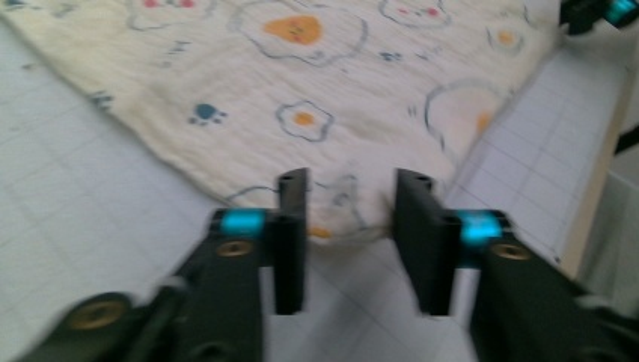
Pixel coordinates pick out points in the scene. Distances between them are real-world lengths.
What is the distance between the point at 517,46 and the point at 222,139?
0.737ft

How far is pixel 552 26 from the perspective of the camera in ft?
0.863

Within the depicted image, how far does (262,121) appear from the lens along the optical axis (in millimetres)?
169

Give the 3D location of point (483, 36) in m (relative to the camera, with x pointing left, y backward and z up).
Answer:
(-0.121, -0.241, 0.107)

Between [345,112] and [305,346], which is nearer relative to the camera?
[305,346]

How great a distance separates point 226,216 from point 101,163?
99 mm

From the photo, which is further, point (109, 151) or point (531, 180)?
point (531, 180)

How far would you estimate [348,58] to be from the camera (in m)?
0.207

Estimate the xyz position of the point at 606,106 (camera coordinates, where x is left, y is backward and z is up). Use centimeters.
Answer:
(-18.9, -21.4, 4.9)

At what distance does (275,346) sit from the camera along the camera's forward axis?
0.113m

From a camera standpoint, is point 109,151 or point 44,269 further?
point 109,151

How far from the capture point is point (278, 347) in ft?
0.371

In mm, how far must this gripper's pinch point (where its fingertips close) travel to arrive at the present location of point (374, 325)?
48

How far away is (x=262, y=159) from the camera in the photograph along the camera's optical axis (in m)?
0.156

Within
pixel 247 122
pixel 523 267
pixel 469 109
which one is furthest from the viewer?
pixel 469 109

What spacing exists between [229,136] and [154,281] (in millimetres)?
74

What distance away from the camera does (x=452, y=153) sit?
0.568 feet

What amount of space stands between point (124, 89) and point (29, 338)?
0.118 metres

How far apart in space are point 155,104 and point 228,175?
2.31 inches

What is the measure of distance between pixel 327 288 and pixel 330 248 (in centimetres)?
1.6

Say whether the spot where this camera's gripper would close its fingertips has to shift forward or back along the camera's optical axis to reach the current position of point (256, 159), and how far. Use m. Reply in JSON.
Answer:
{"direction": "forward", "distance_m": 0.042}

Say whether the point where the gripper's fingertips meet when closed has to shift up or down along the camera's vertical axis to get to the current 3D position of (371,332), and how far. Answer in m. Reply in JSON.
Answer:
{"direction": "down", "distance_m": 0.048}

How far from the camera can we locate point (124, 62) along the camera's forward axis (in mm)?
181

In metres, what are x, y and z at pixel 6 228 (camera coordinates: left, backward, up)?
(0.119, -0.124, -0.018)

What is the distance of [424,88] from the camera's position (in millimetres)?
200

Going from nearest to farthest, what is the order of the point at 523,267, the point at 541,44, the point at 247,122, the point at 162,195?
the point at 523,267, the point at 162,195, the point at 247,122, the point at 541,44

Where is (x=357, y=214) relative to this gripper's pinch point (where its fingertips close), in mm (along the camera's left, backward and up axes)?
(-4, -4, -5)
